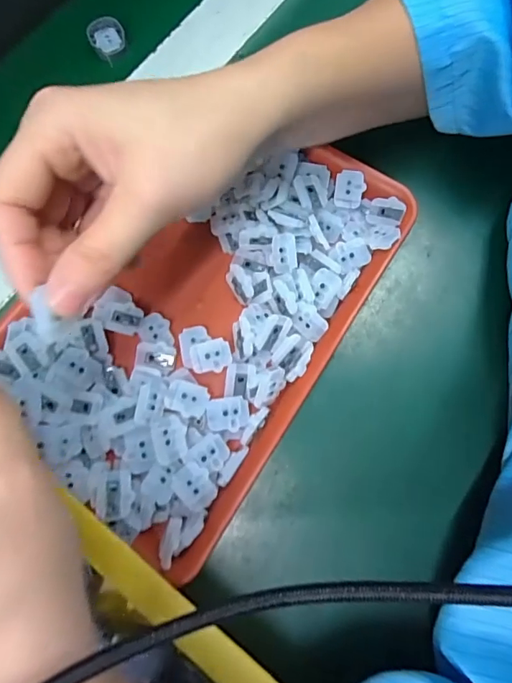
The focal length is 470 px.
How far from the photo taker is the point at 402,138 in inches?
10.47

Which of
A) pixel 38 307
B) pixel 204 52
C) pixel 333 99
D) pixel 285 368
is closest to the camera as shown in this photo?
pixel 38 307

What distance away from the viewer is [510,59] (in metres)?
0.197

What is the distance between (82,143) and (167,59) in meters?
0.195

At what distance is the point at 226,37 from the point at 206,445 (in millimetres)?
277

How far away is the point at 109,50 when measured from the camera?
31.9 cm

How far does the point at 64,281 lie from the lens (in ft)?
0.548

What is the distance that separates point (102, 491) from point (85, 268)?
121mm

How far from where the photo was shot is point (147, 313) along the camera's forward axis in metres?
0.269

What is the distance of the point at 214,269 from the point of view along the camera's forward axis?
27.3 centimetres

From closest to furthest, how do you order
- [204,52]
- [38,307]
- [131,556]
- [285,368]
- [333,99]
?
[38,307] → [333,99] → [131,556] → [285,368] → [204,52]

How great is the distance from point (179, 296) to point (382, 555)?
0.170 metres

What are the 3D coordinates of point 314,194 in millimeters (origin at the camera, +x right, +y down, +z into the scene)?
(33, -86, 259)

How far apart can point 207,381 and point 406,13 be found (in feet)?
0.686

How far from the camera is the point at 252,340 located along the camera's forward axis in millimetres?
248

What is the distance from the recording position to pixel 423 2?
19.4 centimetres

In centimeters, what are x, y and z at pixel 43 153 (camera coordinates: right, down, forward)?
(-7.5, -6.7, 15.9)

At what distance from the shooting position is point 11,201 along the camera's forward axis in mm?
163

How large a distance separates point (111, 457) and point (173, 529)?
48mm

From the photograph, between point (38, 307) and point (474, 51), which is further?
point (474, 51)

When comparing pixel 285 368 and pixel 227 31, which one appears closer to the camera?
pixel 285 368

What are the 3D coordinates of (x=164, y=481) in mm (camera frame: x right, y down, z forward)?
(-44, 64, 243)

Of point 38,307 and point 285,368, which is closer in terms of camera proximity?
point 38,307
